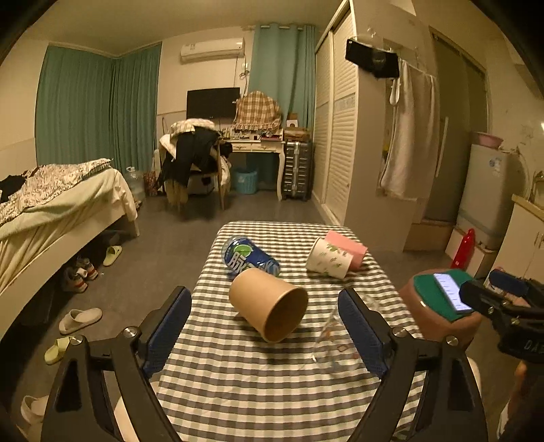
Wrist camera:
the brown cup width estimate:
7.4 cm
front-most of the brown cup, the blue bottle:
the brown cup
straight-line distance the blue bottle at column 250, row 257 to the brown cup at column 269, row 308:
13.2 cm
